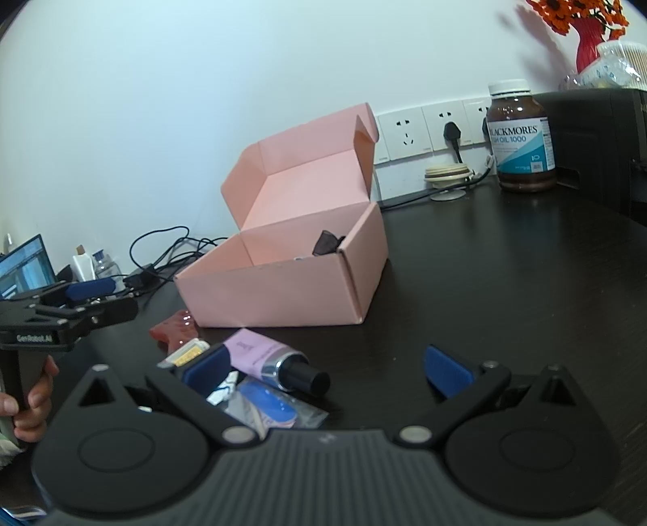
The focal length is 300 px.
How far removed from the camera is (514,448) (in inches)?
1.80

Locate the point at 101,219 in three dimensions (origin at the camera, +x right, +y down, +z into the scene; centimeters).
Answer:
(-59.5, -15.1, 62.3)

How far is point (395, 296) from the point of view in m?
0.232

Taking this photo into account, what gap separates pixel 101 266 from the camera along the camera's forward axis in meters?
0.622

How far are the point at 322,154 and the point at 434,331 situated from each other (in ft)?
0.931

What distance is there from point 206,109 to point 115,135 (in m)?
0.268

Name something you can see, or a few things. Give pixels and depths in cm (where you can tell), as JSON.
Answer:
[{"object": "red comb-shaped scraper", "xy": [174, 330], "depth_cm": 26.5}, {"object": "open pink box", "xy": [283, 283], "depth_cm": 21.4}, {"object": "laptop", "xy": [24, 267]}, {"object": "black cap", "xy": [305, 377], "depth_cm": 15.0}, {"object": "brown supplement bottle", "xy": [522, 138], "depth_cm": 30.8}]

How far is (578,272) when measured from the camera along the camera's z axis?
0.551 ft

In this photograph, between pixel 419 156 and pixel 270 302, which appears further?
pixel 419 156

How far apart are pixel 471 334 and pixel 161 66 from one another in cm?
73.2

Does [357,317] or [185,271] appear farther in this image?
[185,271]

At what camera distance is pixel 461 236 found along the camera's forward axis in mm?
294

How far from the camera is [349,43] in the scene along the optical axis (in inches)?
17.11

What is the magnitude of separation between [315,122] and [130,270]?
2.027 ft

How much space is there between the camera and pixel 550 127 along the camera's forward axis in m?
0.323

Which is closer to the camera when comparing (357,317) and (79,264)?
(357,317)

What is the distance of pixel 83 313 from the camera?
0.516 feet

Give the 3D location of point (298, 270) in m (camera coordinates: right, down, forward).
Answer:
(-0.018, -0.004, 0.204)
